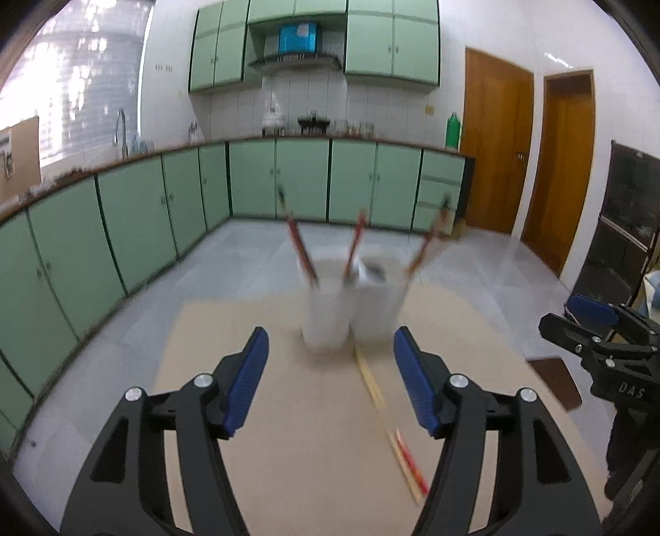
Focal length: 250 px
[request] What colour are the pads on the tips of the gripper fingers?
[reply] Dark blue
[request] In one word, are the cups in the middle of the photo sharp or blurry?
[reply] Blurry
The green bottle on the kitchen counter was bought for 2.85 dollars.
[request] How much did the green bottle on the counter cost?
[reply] 2.85 dollars
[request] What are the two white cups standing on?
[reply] The beige tabletop
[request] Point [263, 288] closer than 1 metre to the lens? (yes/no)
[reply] no
